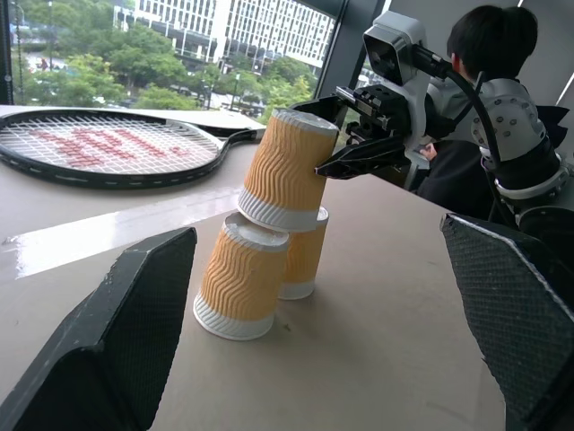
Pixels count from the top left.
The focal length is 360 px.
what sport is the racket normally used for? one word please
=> tennis
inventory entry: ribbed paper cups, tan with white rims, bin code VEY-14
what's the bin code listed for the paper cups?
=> VEY-14
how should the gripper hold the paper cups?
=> gently, so they don't get crushed
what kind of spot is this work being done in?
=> it's on a plain, light-coloured tabletop beside a big window.
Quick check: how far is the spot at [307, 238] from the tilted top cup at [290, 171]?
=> The direct distance between the spot at [307, 238] and the tilted top cup at [290, 171] works out to 0.084 metres.
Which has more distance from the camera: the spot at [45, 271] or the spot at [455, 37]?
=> Given the spot at [455, 37] and the spot at [45, 271], the farther one from the lens is the spot at [455, 37].
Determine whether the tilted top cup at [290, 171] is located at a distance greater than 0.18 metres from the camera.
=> yes
